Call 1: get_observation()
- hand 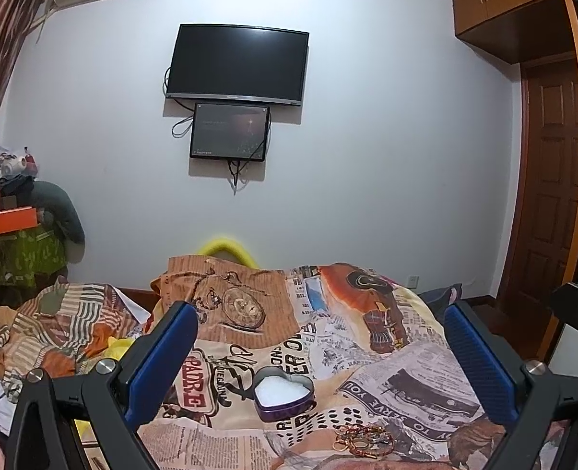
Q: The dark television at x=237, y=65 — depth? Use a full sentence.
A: The picture puts the dark television at x=237, y=65 at a depth of 1.33 m.
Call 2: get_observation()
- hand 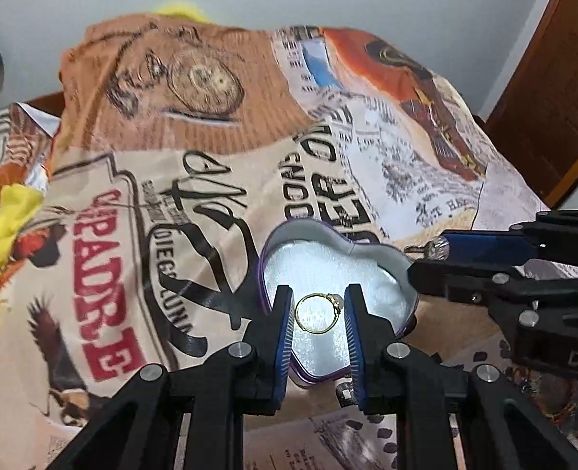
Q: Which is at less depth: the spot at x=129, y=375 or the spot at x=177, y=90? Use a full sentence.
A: Between the spot at x=129, y=375 and the spot at x=177, y=90, the lens is nearest to the spot at x=129, y=375.
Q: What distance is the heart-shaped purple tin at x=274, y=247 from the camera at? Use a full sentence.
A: The heart-shaped purple tin at x=274, y=247 has a depth from the camera of 0.18 m.
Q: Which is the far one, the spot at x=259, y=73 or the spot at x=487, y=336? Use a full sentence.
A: As for the spot at x=259, y=73 and the spot at x=487, y=336, the farther away is the spot at x=259, y=73.
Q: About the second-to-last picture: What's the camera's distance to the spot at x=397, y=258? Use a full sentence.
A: In camera coordinates, the spot at x=397, y=258 has a depth of 1.80 m.
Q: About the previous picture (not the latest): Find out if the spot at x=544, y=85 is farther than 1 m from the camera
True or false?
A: true
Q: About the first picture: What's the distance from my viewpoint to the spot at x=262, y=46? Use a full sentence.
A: From the lens, the spot at x=262, y=46 is about 1.33 m away.
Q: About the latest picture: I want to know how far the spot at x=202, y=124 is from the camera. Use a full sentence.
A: Seen from the camera, the spot at x=202, y=124 lies at a depth of 0.36 m.
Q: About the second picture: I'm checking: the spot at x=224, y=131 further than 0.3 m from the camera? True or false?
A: true
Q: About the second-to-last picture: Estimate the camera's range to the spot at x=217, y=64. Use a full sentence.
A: The camera is separated from the spot at x=217, y=64 by 1.32 m.
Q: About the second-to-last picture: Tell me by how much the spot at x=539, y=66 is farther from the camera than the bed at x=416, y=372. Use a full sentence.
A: The depth of the spot at x=539, y=66 exceeds that of the bed at x=416, y=372 by 0.84 m.
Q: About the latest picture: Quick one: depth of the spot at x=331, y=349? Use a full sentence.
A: The range from the camera to the spot at x=331, y=349 is 0.15 m.
